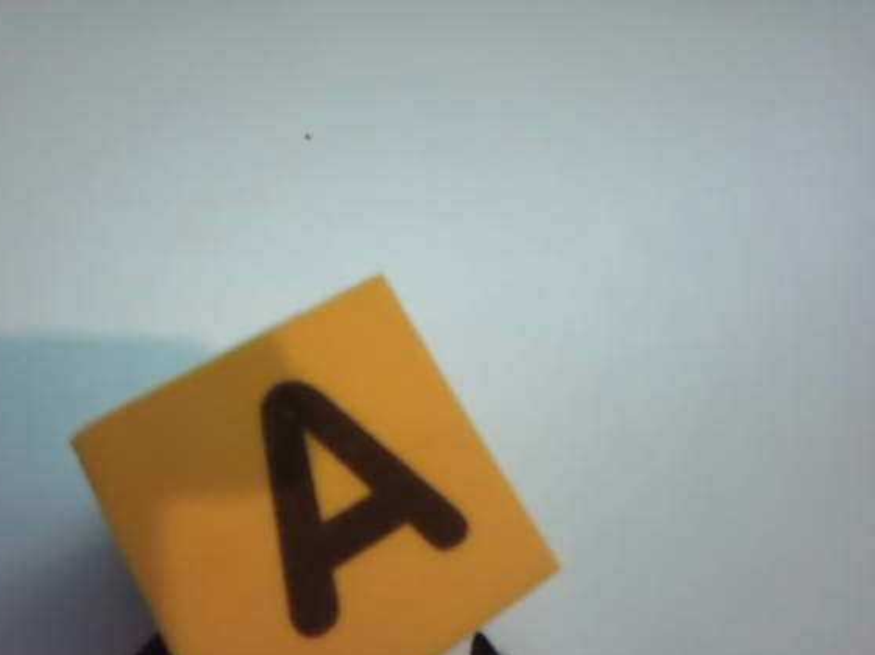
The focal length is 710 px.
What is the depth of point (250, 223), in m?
0.16
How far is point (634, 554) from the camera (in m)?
0.15
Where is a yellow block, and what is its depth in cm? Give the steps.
Location: (311, 510)
Opposite edges: (155, 611), (475, 432)
Span in the image = √((475 - 155)² + (611 - 432)²) = 367 px
Real span ≈ 4.3 cm
Distance = focal length · real span / span in the image = 710 · 4.3 / 367 = 8.3 cm
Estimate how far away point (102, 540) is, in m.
0.13
